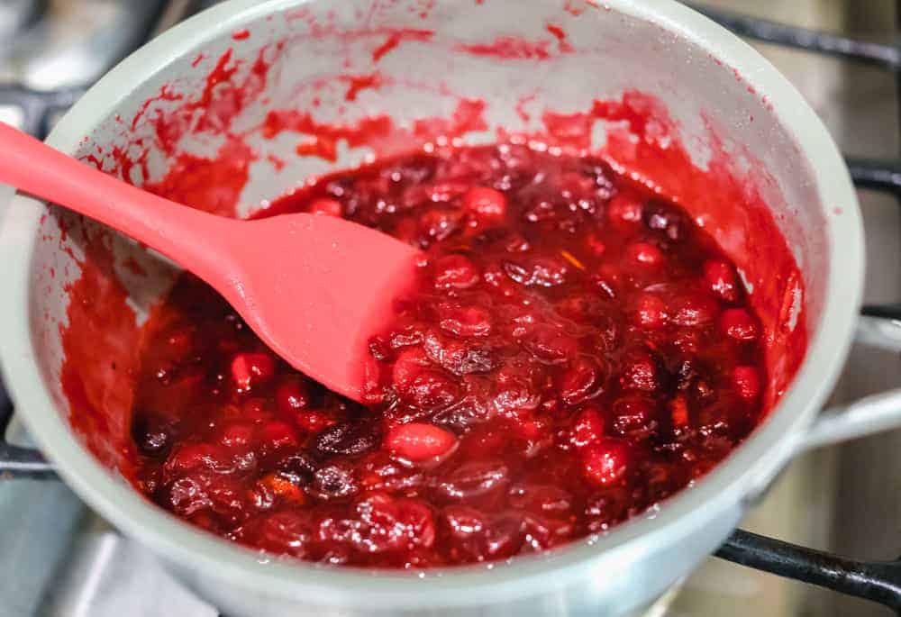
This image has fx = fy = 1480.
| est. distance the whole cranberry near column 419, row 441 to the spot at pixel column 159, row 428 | 7cm. |
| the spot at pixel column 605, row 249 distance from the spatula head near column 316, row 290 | 8cm. |
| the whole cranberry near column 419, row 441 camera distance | 35cm. |
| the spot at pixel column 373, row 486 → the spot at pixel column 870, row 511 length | 13cm. |
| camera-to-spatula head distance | 38cm. |
